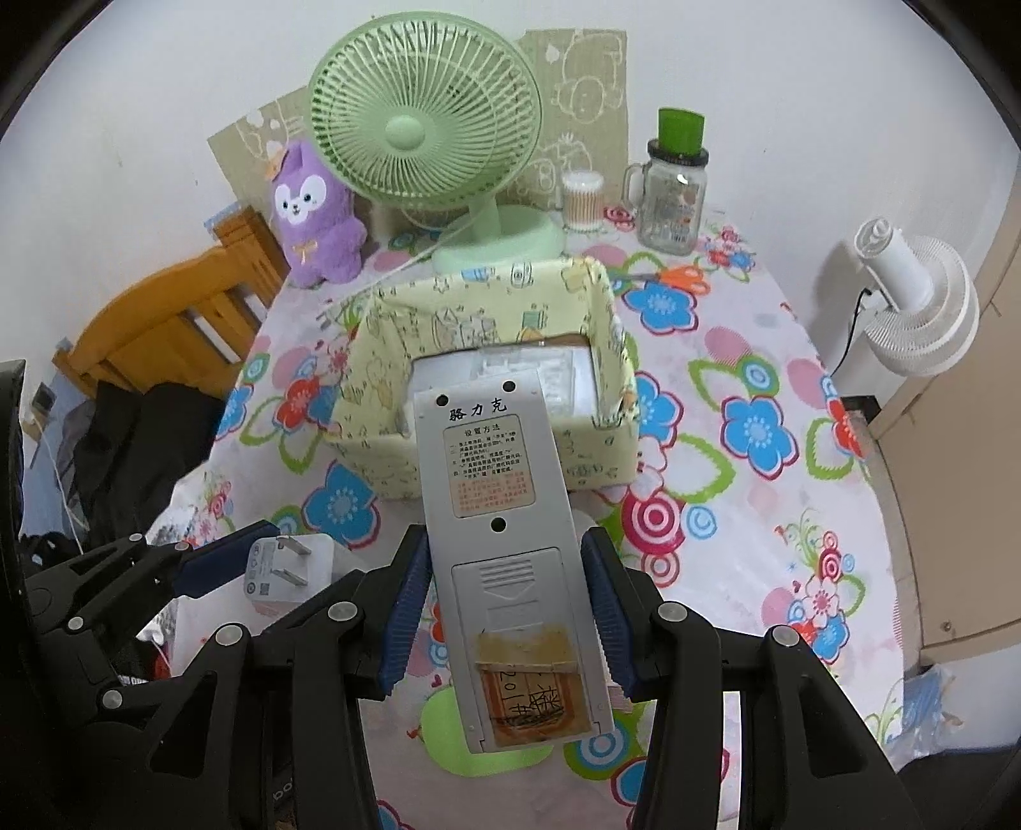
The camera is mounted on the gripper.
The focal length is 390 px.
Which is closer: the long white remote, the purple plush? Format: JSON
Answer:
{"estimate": "long white remote"}
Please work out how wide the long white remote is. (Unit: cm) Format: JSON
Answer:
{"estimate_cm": 4.3}
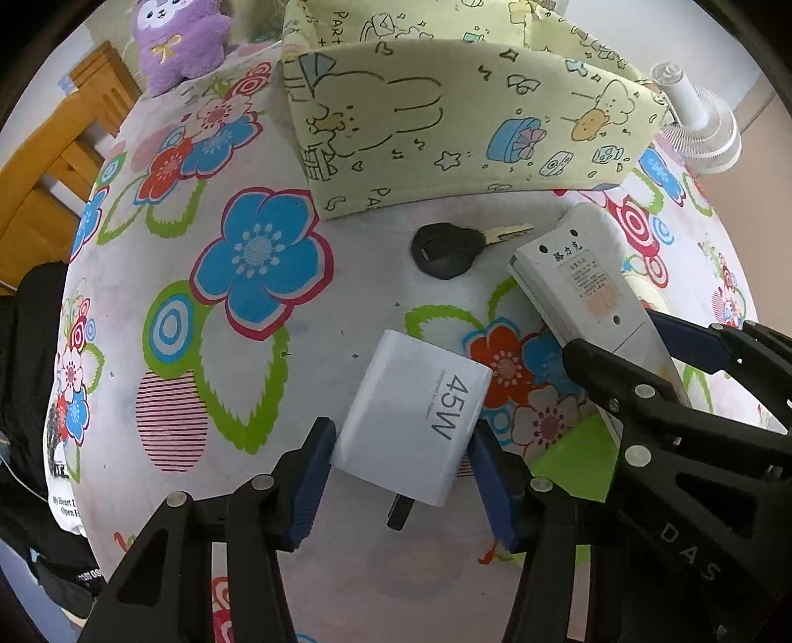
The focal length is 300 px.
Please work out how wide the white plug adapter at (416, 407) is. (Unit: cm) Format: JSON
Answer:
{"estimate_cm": 4.4}
